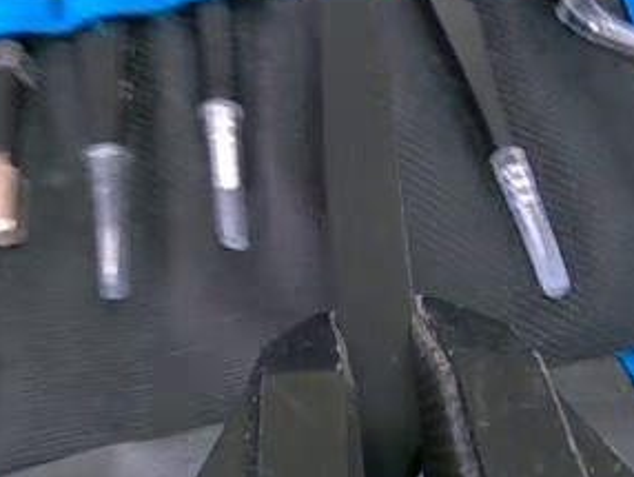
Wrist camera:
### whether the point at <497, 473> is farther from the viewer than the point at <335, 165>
nope

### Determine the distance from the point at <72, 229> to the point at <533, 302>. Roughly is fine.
8 centimetres

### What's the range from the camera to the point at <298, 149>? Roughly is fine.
15 centimetres

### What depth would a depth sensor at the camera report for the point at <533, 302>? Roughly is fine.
14 centimetres

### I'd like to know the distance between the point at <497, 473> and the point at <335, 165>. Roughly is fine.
6 centimetres

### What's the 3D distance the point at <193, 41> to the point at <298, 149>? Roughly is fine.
3 centimetres

